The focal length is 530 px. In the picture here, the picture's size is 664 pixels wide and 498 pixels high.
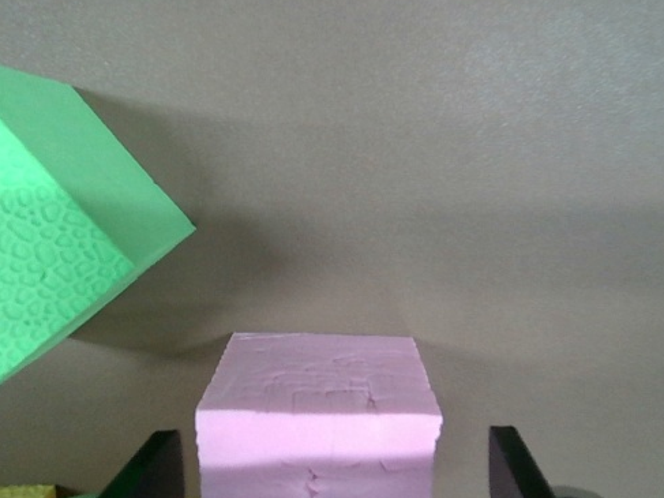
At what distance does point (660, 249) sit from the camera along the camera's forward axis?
182 mm

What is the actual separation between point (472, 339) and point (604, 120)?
0.089 meters

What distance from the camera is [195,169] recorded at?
0.174 metres

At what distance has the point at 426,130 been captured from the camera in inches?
6.82

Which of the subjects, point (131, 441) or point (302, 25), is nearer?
point (302, 25)

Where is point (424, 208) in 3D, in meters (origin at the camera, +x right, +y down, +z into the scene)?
(0.032, -0.014, 0.178)

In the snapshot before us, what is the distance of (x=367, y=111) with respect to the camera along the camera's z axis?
0.171m

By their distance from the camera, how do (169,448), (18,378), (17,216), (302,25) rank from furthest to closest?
1. (18,378)
2. (302,25)
3. (169,448)
4. (17,216)

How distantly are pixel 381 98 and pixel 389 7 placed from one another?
0.093ft

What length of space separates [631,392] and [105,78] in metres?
0.215

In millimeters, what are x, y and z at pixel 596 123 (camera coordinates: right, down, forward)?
(91, -43, 174)

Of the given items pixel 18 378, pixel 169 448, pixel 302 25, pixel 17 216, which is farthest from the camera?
pixel 18 378

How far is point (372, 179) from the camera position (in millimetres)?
175

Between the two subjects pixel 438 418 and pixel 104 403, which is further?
pixel 104 403

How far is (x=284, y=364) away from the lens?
157 millimetres

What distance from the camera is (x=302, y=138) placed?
0.172 meters

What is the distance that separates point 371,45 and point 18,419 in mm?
176

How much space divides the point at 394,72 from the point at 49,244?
11.2 centimetres

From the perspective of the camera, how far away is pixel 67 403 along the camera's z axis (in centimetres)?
19.0

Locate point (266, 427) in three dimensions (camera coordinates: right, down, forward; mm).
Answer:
(-15, 42, 127)

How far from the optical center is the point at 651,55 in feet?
0.558

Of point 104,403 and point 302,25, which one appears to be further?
point 104,403

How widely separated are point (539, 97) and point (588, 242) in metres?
0.054
